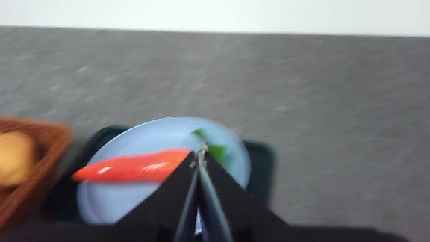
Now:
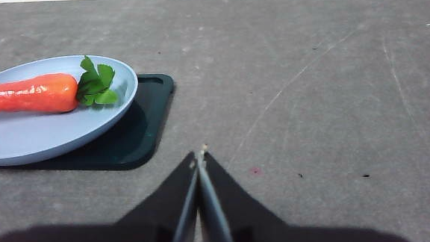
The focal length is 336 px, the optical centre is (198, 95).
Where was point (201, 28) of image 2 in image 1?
[293, 81]
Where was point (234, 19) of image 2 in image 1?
[327, 71]
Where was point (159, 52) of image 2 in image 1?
[254, 110]
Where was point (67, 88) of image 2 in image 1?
hidden
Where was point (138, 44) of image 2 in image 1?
[233, 96]
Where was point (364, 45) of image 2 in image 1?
out of view
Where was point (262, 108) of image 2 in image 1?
[363, 199]
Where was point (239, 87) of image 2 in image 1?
[338, 167]
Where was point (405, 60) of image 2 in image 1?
out of view
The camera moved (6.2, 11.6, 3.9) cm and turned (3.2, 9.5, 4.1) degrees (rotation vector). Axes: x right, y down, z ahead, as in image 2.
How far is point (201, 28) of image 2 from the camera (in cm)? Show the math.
Same point in image 1: (293, 81)
Lens distortion: small
Without the rotation = (293, 81) rotated by (-3.2, -9.5, -4.1) degrees = (234, 95)
Parallax in y = 95 - 28 = 67 px
Pixels from centre = 95 - 95 = 0 px
Depth = (focal length * move down - pixels from centre * move ahead) / parallax = (336 * 11.6 - 0 * 3.9) / 67 = (3897.6 - 0) / 67 = 3897.6 / 67 = 58.2 cm
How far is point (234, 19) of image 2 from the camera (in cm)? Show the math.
Same point in image 1: (327, 71)
Lens distortion: small
Without the rotation = (327, 71) rotated by (-3.2, -9.5, -4.1) degrees = (265, 84)
Parallax in y = 84 - 19 = 65 px
Pixels from centre = 84 - 95 = -11 px
Depth = (focal length * move down - pixels from centre * move ahead) / parallax = (336 * 11.6 - (-11) * 3.9) / 65 = (3897.6 - (-42.9)) / 65 = 3940.5 / 65 = 60.6 cm
